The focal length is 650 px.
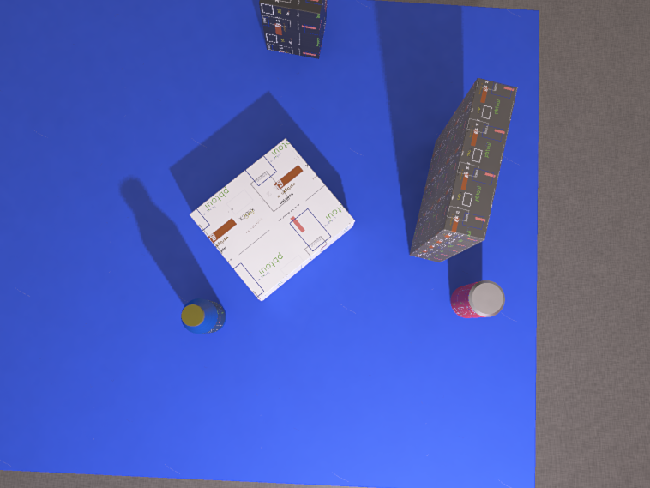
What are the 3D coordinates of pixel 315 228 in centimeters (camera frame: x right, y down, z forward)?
(-1.5, -2.4, 100.9)

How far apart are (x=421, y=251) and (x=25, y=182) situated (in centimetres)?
66.1

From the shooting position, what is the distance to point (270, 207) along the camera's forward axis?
101.2 centimetres

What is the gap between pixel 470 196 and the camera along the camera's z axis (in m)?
0.794

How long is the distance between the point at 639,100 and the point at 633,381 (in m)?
0.868

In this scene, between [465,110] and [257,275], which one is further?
[257,275]

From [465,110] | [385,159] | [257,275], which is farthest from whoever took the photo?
[385,159]

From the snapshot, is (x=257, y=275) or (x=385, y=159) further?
(x=385, y=159)

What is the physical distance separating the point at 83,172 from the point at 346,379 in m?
0.554

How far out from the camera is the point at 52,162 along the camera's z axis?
1.082 meters

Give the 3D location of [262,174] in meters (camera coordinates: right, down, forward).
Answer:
(-0.098, -0.109, 1.018)

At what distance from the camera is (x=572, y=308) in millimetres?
1937

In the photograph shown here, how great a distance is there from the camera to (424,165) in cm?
109.2

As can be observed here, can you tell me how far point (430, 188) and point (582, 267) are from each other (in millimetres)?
1131

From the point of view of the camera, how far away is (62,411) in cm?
103.2

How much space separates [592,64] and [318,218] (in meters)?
1.436

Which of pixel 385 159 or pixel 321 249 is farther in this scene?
pixel 385 159

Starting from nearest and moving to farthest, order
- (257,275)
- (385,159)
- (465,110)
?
(465,110)
(257,275)
(385,159)

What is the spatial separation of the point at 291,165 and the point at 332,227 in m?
0.118

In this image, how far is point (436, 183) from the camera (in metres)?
0.950

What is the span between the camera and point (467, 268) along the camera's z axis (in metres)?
1.071

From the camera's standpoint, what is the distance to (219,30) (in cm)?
111.6

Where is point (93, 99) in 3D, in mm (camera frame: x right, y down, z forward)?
(-391, -244, 1097)
